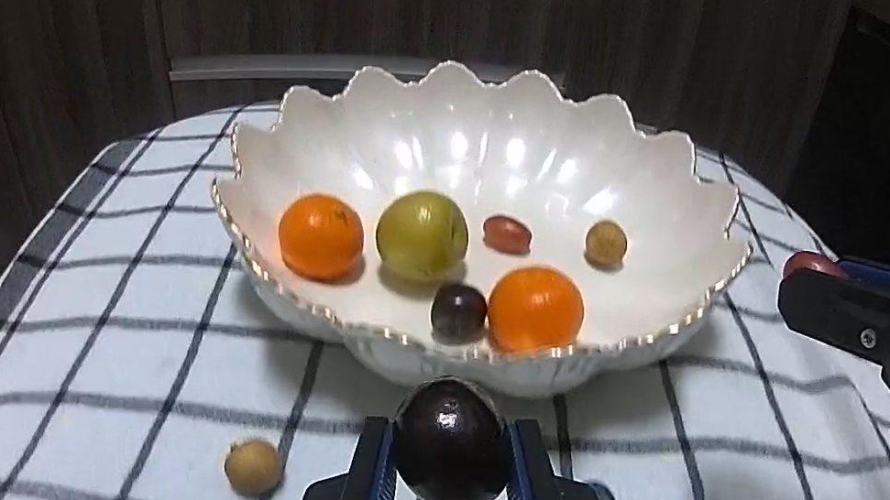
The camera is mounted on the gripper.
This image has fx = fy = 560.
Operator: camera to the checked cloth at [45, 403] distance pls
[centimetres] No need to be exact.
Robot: 22 cm
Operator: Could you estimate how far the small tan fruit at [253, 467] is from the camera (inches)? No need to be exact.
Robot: 8 in
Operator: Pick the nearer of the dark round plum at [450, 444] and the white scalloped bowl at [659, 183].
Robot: the dark round plum
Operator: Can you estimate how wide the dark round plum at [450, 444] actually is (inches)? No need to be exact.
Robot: 1 in
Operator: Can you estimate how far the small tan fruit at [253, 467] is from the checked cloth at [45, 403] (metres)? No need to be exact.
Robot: 0.12 m
